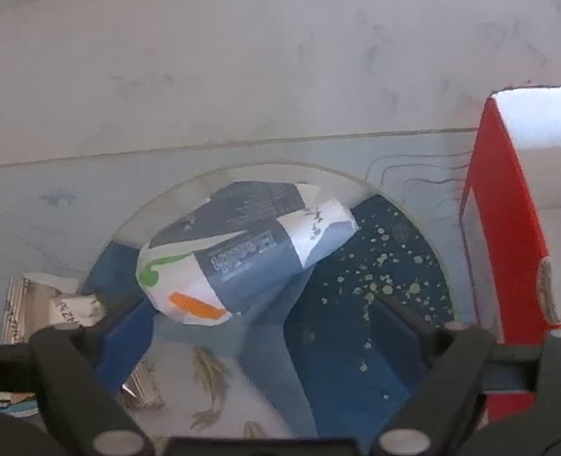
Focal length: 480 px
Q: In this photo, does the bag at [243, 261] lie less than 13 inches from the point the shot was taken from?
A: yes
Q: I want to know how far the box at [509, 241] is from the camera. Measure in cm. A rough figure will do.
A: 21
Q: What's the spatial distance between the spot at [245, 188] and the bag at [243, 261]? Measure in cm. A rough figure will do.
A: 7
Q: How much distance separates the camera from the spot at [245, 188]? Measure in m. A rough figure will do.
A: 0.30
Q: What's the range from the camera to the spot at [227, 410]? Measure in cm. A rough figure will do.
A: 27
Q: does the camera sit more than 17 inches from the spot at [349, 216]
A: no
